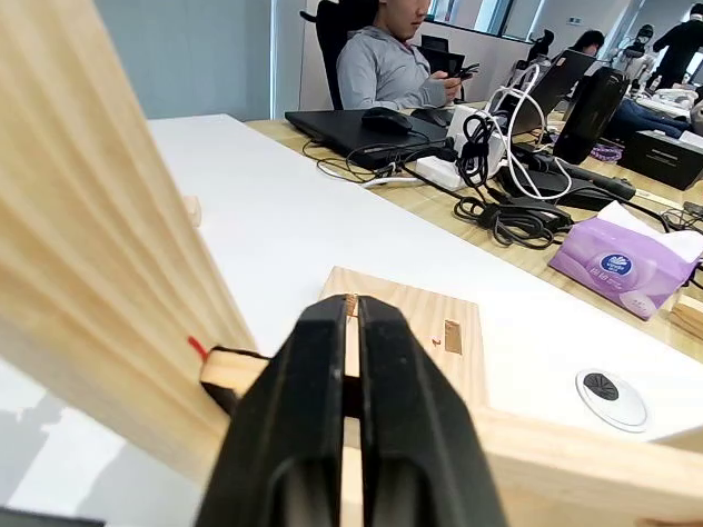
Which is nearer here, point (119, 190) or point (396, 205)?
point (119, 190)

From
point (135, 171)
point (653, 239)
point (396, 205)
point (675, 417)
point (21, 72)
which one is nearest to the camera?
point (21, 72)

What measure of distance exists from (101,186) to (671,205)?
0.905 meters

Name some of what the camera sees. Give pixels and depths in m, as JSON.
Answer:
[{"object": "crossbar", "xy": [552, 441], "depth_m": 0.088}]

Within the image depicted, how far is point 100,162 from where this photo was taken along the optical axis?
72 millimetres

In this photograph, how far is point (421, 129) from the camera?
714mm

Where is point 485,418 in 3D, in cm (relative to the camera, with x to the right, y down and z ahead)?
(3.7, 4.3, 9.1)

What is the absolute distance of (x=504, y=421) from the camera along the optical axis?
0.092 metres

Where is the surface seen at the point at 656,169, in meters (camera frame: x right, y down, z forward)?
(0.748, -0.230, 0.834)

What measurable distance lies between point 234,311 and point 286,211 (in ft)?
0.994

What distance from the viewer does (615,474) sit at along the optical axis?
0.084m

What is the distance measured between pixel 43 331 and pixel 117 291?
0.048 ft

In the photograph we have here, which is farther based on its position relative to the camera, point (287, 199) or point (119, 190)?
point (287, 199)

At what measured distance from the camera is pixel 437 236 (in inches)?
16.36

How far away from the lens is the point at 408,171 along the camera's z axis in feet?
1.928

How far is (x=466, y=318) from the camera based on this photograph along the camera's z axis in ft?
0.833

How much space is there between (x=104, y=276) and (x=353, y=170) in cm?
50.6

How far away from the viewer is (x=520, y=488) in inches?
3.57
